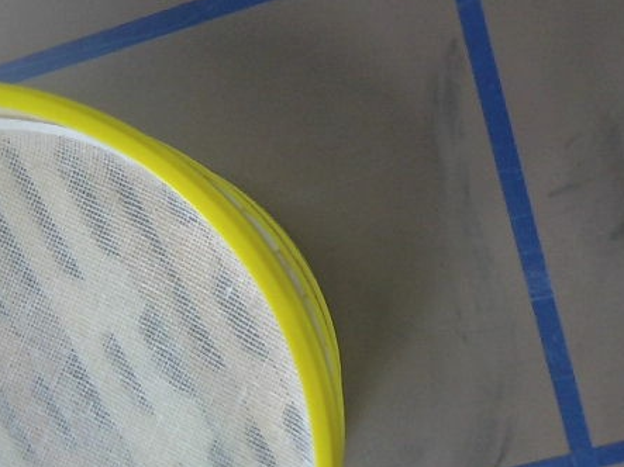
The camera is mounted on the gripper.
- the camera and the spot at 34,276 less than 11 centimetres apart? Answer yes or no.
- no
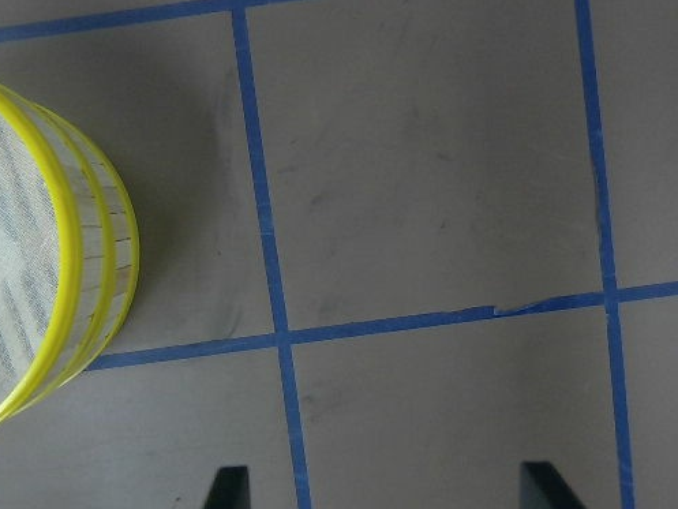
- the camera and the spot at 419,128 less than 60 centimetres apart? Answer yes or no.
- yes
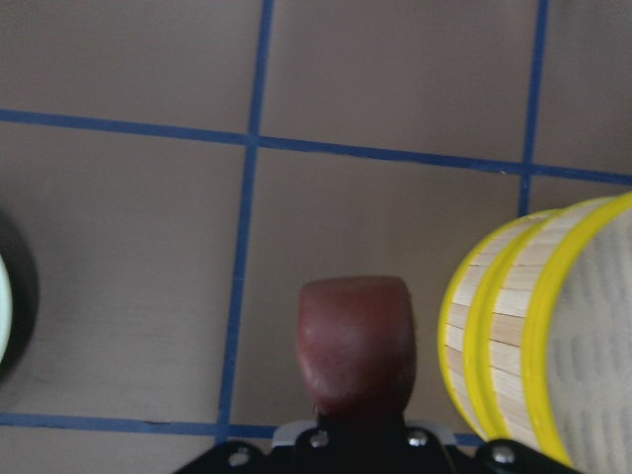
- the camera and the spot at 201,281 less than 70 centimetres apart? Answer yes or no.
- yes
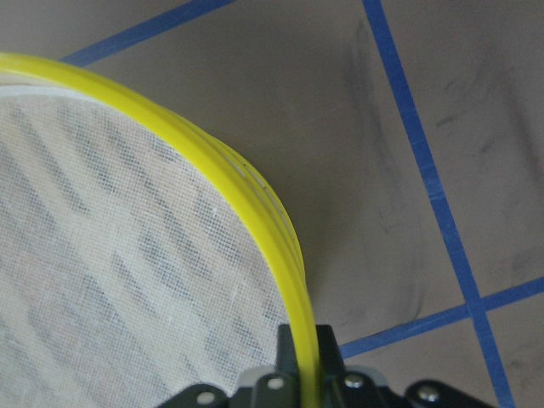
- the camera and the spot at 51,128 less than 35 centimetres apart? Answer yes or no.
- yes
